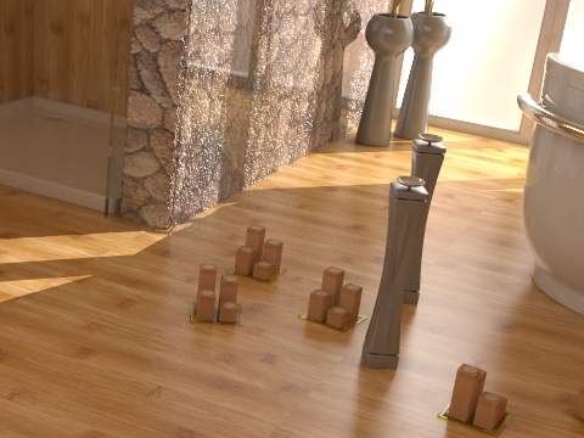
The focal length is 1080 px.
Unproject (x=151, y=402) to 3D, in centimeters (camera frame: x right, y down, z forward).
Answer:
(-31, 41, 238)

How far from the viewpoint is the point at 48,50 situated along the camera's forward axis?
4574 millimetres

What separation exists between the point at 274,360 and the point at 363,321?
1.25ft

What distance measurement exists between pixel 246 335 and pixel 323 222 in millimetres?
982

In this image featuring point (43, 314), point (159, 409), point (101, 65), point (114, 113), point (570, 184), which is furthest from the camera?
point (101, 65)

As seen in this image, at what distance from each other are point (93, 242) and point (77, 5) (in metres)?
1.58

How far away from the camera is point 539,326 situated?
10.0 feet

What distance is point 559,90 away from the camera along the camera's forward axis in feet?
9.91

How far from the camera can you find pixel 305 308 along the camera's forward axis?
2978mm

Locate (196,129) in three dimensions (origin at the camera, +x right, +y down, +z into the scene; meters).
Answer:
(-0.30, -0.28, 3.36)

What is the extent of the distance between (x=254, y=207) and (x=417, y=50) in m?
1.40

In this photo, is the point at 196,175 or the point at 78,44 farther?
the point at 78,44

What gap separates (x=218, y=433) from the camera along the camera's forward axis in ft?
7.51

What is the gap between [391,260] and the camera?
8.54 feet

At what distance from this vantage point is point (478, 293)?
324 cm

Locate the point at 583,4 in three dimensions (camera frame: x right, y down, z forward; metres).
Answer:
(1.24, -0.92, 4.82)

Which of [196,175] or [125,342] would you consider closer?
[125,342]

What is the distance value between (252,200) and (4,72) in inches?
52.8

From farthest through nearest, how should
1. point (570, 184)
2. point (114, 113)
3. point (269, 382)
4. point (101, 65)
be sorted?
point (101, 65)
point (114, 113)
point (570, 184)
point (269, 382)

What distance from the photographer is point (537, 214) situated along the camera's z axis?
315cm

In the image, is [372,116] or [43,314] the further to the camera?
[372,116]

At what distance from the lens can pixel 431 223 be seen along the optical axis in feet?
12.5

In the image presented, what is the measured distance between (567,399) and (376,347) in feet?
1.55
